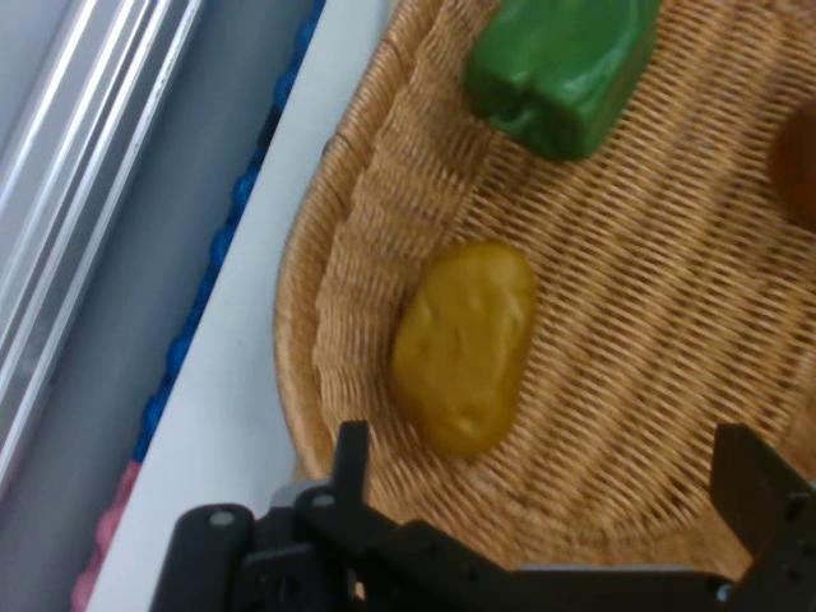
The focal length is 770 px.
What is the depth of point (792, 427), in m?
0.334
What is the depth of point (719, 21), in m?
0.381
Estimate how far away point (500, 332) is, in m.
0.318
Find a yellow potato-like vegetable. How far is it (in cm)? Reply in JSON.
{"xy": [464, 348], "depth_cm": 31.9}
